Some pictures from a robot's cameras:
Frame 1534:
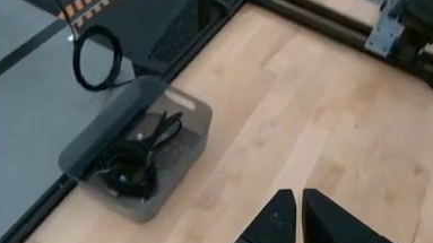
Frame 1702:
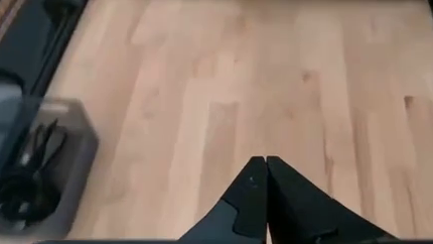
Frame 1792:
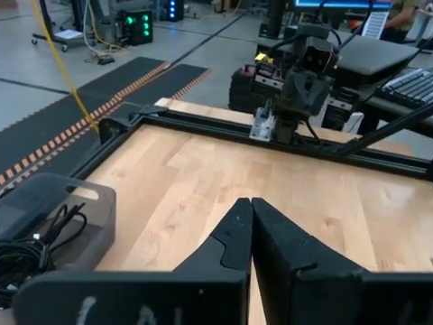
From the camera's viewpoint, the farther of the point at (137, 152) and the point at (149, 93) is the point at (149, 93).
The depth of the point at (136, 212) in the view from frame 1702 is 47.8 cm.
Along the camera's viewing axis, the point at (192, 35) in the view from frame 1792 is 533.6 cm out.
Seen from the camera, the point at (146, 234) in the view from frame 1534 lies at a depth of 53.1 cm.
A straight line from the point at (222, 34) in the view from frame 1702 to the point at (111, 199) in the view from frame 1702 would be 36.4 cm long.
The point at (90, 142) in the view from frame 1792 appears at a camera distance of 221.4 cm.
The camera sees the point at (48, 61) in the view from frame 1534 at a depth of 185.7 cm.
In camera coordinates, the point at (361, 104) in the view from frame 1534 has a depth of 67.9 cm.
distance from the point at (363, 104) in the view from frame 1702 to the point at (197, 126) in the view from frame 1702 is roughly 28.3 cm
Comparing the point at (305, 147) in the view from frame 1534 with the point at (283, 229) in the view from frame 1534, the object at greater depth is the point at (305, 147) in the view from frame 1534.
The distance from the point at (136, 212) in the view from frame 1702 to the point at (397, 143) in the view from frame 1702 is 41.3 cm.
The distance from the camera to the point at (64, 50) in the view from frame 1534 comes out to 189.8 cm.
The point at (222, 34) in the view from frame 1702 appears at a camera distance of 64.1 cm.
